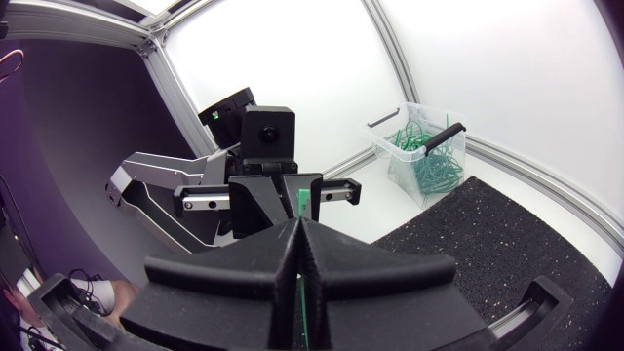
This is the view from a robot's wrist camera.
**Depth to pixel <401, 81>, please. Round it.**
Roughly 70 centimeters from the viewpoint.

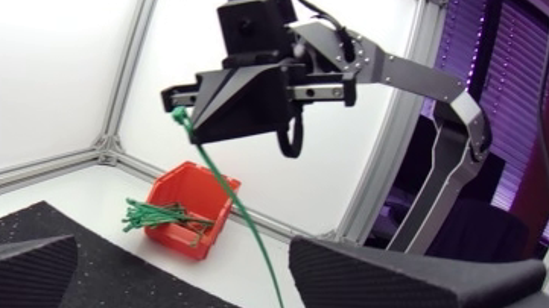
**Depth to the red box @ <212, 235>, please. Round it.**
Roughly 61 centimeters from the viewpoint.

